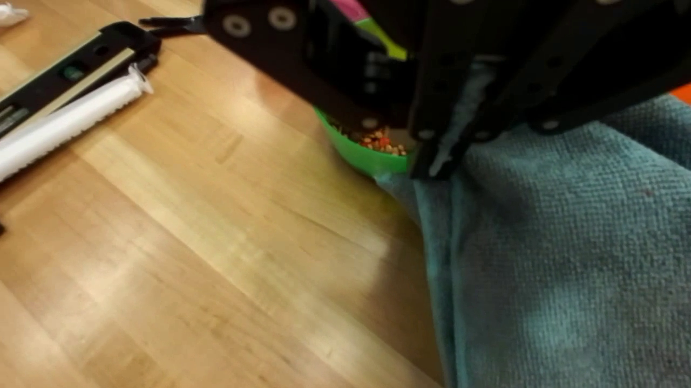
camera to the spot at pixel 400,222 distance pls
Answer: Roughly 223 mm
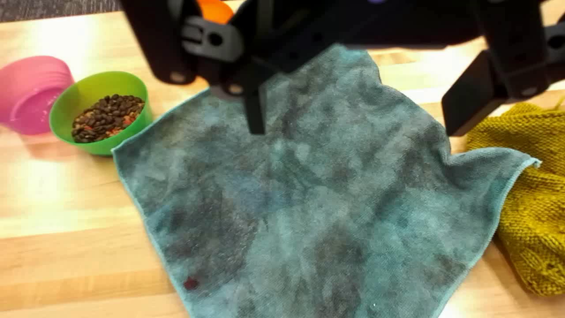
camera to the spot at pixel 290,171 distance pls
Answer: Roughly 337 mm
